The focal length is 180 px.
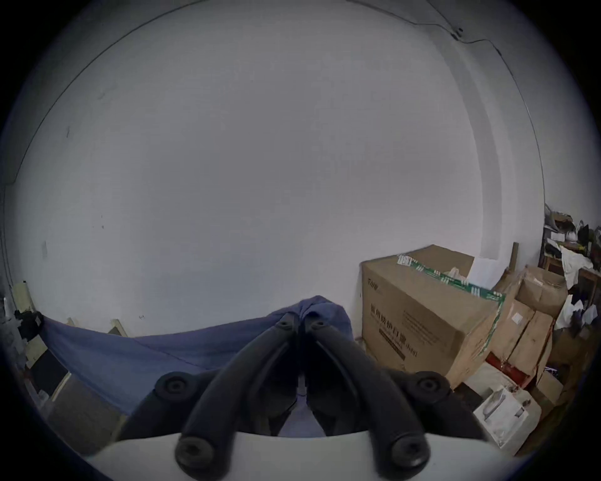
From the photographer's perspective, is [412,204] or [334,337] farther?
[412,204]

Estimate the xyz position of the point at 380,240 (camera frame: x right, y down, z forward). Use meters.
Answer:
(0.401, -0.005, 0.832)

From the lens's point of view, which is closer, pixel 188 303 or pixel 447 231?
pixel 188 303

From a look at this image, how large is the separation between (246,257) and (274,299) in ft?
0.78

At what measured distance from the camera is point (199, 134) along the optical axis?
1.923 ft

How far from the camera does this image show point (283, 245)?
0.75 m

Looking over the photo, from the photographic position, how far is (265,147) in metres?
0.65

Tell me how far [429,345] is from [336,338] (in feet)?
1.90

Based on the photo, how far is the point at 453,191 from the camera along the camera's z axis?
81.7cm

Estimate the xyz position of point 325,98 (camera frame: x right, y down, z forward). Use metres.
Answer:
(0.112, -0.648, 0.636)

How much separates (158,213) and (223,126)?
18.37 inches

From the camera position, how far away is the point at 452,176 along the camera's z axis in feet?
2.60

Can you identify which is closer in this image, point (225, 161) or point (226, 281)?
point (225, 161)

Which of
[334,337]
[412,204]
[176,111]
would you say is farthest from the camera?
[412,204]

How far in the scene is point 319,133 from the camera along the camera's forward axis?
0.67 meters

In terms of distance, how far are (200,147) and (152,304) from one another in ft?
2.67

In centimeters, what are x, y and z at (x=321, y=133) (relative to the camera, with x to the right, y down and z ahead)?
(9.2, -46.1, 67.3)

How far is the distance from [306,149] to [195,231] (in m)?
0.58

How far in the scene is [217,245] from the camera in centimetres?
70.2

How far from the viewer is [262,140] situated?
2.108 ft

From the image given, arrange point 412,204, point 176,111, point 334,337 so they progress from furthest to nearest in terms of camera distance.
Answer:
point 412,204, point 176,111, point 334,337

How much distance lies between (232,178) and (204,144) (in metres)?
0.20

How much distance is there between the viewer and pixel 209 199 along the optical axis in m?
0.66
